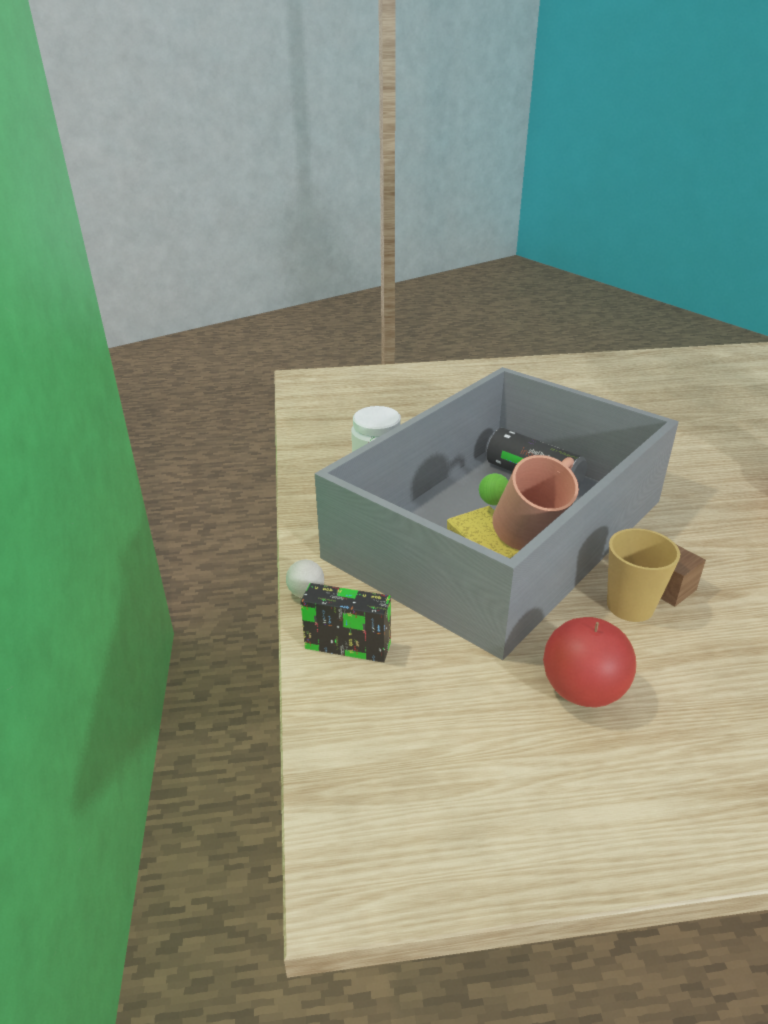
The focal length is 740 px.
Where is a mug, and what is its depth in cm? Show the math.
Position in the image: (541, 490)
Endpoints: (494, 528), (572, 460)
Size in pixels = sqrt((572 - 494)**2 + (528 - 460)**2) = 103 px
Actual size ~ 11.6 cm
Depth = focal length * actual size / size in pixels = 740 * 11.6 / 103 = 83.3 cm
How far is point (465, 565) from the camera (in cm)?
72.3
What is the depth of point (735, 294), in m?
3.214
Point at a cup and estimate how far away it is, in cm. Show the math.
Position in the image: (635, 582)
Endpoints: (614, 614), (653, 531)
Size in pixels = sqrt((653 - 614)**2 + (614 - 531)**2) = 92 px
Actual size ~ 9.9 cm
Depth = focal length * actual size / size in pixels = 740 * 9.9 / 92 = 79.6 cm
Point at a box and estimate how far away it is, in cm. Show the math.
Position in the image: (346, 622)
Endpoints: (302, 615), (390, 629)
Size in pixels = sqrt((390 - 302)**2 + (629 - 615)**2) = 89 px
Actual size ~ 8.9 cm
Depth = focal length * actual size / size in pixels = 740 * 8.9 / 89 = 74.0 cm
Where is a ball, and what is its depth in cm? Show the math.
Position in the image: (492, 488)
Endpoints: (484, 501), (498, 474)
Size in pixels = sqrt((498 - 484)**2 + (501 - 474)**2) = 30 px
Actual size ~ 3.6 cm
Depth = focal length * actual size / size in pixels = 740 * 3.6 / 30 = 88.8 cm
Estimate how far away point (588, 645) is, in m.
0.661
